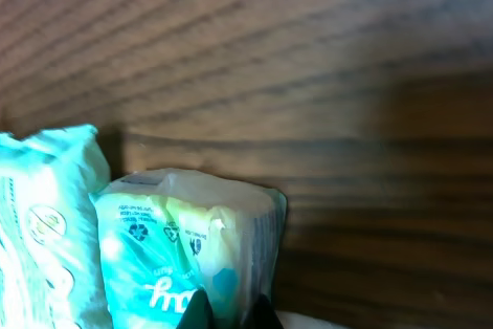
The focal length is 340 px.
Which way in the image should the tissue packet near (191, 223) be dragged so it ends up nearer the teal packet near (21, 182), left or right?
left
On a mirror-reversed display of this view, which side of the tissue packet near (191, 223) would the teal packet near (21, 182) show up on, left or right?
right
